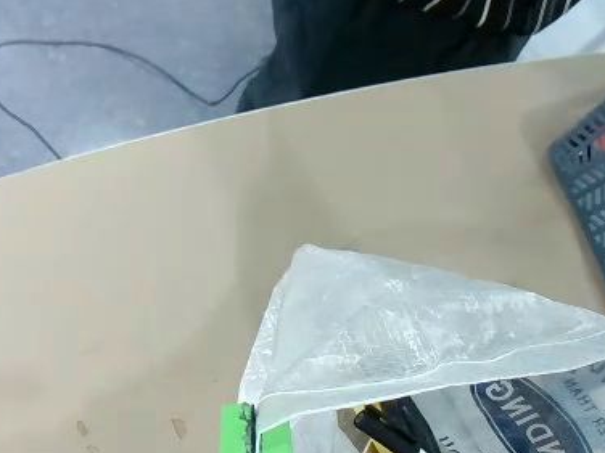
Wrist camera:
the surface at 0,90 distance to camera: 131.5 cm.
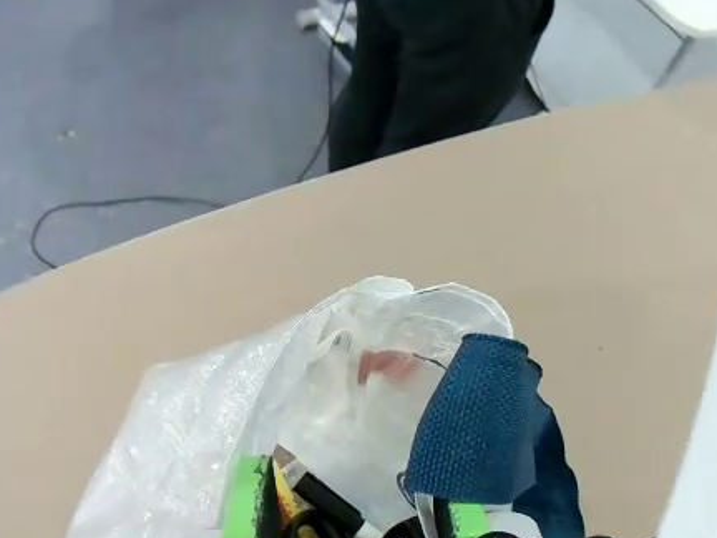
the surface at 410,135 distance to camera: 94.5 cm.
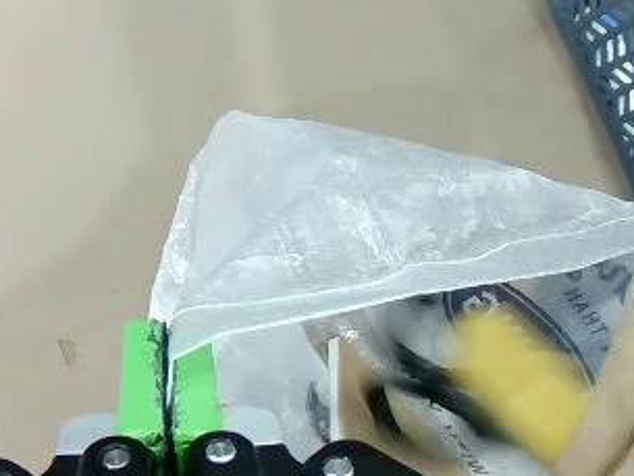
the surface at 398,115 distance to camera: 33.3 cm.
